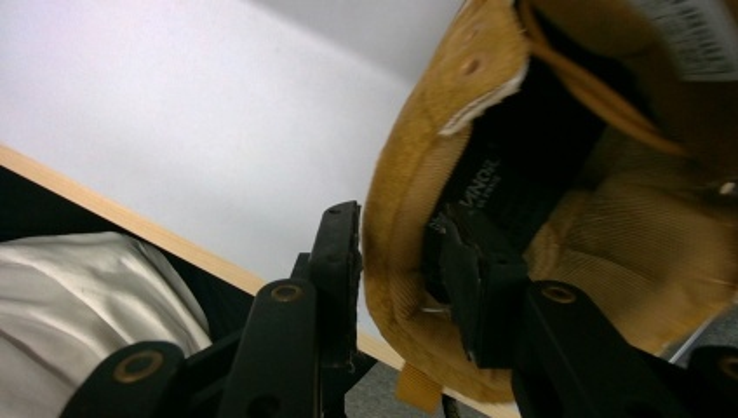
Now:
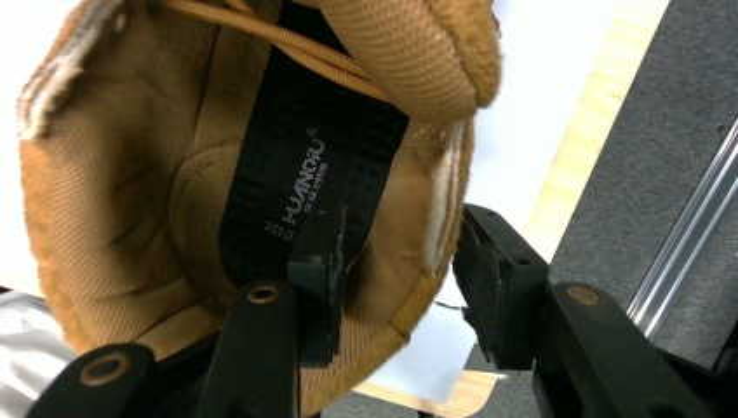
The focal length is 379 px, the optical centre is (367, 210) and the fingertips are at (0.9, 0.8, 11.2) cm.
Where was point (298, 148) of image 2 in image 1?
[474, 159]
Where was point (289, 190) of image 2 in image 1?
[460, 194]
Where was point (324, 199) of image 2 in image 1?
[489, 209]
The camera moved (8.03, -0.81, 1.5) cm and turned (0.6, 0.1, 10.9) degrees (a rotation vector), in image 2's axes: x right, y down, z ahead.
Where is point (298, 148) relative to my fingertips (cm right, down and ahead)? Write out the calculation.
Same point in image 1: (474, 159)
Lens distortion: small
Corrected for the turn = (474, 159) rotated by (-0.6, -0.1, -10.9) degrees = (462, 144)
Parallax in x = 462 - 298 = 164 px
Pixels from centre = 462 - 367 = 95 px
Depth = (focal length · move right - pixels from centre · move ahead) / parallax = (379 · 8.03 - 95 · 1.5) / 164 = (3043.37 - 142.5) / 164 = 2900.87 / 164 = 17.7 cm
Right of the camera = (x - centre x) · depth / focal length = (298 - 367) · 17.7 / 379 = -3.2 cm
Down from the camera = (y - centre y) · depth / focal length = (148 - 210) · 17.7 / 379 = -2.9 cm
From the fingertips = (right, down, depth) - fingertips = (-3.2, -2.9, 17.7) - (0.9, 0.8, 11.2) = (-4.1, -3.7, 6.5) cm
Between the fingers? no
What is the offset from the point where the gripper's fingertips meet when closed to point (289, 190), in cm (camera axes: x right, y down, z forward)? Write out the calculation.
Same point in image 1: (460, 194)
Lens distortion: small
Corrected for the turn = (460, 194) rotated by (-0.6, -0.1, -10.9) degrees = (455, 181)
Parallax in x = 455 - 289 = 166 px
Pixels from centre = 455 - 367 = 88 px
Depth = (focal length · move right - pixels from centre · move ahead) / parallax = (379 · 8.03 - 88 · 1.5) / 166 = (3043.37 - 132) / 166 = 2911.37 / 166 = 17.5 cm
Right of the camera = (x - centre x) · depth / focal length = (289 - 367) · 17.5 / 379 = -3.6 cm
Down from the camera = (y - centre y) · depth / focal length = (190 - 210) · 17.5 / 379 = -0.9 cm
From the fingertips = (right, down, depth) - fingertips = (-3.6, -0.9, 17.5) - (0.9, 0.8, 11.2) = (-4.5, -1.7, 6.3) cm
Between the fingers? no
